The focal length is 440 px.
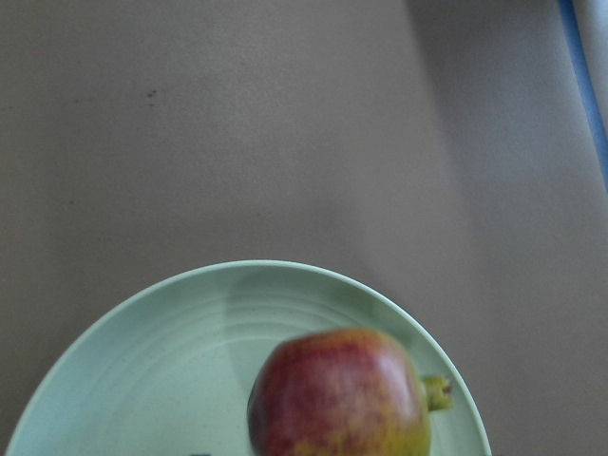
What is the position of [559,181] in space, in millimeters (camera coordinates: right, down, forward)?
(160, -28, 277)

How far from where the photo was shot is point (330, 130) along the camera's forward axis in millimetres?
264

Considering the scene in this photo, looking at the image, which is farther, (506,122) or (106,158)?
(506,122)

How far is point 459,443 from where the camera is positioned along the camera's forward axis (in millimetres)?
223

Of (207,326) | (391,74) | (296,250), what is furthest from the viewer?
(391,74)

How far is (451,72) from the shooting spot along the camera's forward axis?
0.921ft

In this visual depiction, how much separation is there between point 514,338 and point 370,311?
3.83 inches

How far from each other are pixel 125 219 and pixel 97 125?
0.057 meters

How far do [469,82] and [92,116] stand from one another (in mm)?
230

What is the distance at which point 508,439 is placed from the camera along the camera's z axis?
0.248 meters

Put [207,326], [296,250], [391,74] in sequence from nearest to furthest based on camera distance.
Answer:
1. [207,326]
2. [296,250]
3. [391,74]

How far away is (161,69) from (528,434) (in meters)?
0.299

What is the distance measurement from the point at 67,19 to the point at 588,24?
0.335 meters

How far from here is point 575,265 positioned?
270 mm

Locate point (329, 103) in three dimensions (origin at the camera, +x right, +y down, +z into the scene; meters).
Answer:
(0.015, -0.075, 0.267)

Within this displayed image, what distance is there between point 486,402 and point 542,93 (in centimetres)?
19.7

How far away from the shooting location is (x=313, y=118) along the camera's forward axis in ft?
0.868

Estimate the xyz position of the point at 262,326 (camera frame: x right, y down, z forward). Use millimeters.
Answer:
(-23, 53, 233)

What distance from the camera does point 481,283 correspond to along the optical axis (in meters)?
0.260

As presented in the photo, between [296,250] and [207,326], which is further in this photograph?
[296,250]

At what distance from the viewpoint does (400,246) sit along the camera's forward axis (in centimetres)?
25.8

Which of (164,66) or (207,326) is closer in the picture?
(207,326)

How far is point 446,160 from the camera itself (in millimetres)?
270
